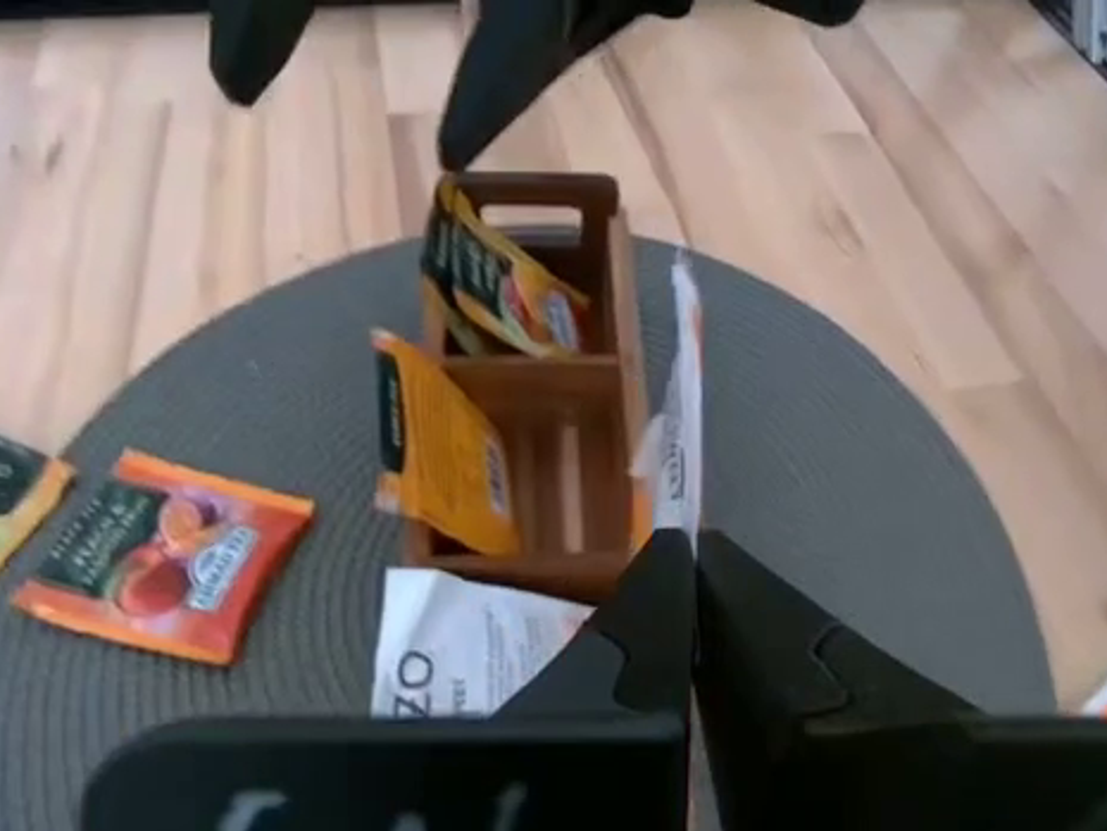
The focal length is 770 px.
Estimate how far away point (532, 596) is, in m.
0.23
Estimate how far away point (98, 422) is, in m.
0.30
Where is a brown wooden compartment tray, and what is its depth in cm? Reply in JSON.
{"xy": [563, 403], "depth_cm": 29.3}
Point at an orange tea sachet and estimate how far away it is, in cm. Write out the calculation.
Location: (163, 563)
Opposite edges: (137, 646), (188, 468)
Size in the image = √((188 − 137)² + (646 − 468)²) = 185 px
Physical size ≈ 6.7 cm
Distance = focal length × physical size ÷ size in the image = 770 × 6.7 ÷ 185 = 27.9 cm
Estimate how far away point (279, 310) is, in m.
0.34
